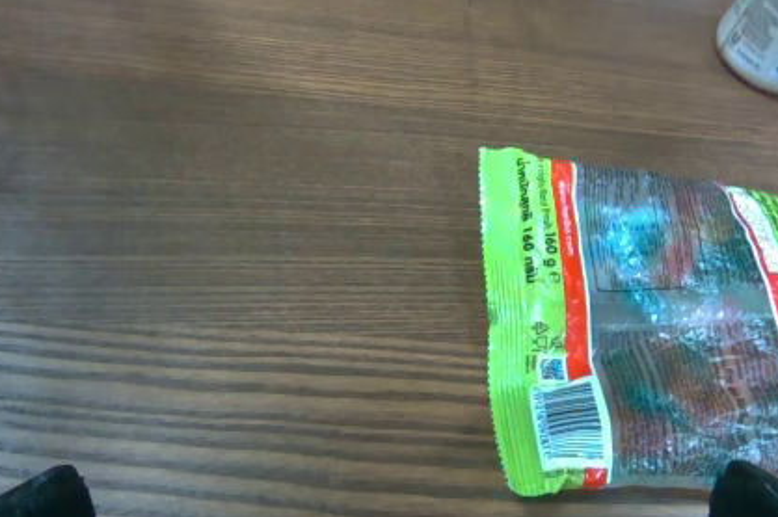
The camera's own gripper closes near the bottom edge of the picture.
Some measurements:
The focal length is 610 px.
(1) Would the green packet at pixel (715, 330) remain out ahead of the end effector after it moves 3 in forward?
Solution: yes
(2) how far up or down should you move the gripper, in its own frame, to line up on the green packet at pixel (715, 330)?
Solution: down: 1.4 in
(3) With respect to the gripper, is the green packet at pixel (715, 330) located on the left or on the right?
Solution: right
